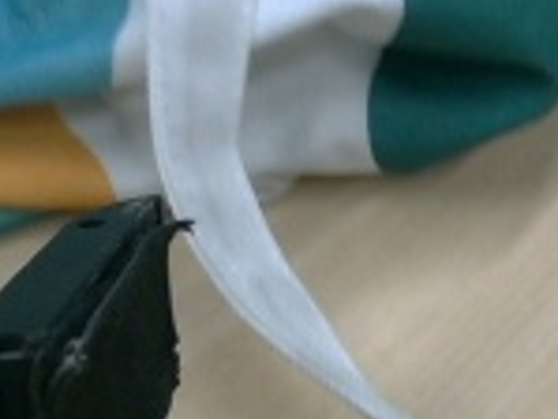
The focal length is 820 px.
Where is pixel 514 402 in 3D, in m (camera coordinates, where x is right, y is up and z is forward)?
(0.049, -0.040, 0.164)

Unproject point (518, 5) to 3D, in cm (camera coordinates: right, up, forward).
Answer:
(5.3, 4.5, 17.2)

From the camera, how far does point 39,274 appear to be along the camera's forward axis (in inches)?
3.32

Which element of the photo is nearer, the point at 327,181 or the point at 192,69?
the point at 192,69

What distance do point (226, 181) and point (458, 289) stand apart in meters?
0.061

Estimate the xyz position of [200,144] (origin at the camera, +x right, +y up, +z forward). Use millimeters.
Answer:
(-14, 12, 153)

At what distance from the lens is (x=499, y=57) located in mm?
175

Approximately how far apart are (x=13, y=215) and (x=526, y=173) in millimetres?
123

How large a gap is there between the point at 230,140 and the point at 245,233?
0.018 metres

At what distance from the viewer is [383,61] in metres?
0.179

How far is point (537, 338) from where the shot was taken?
173 mm

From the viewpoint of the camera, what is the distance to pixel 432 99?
18.3 cm

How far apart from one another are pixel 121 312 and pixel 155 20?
8.1cm

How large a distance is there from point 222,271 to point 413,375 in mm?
48

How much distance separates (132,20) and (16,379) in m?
0.113

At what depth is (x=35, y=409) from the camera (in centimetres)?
7.0

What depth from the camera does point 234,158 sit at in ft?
0.508

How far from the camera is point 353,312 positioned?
0.583ft

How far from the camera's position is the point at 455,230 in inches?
7.52
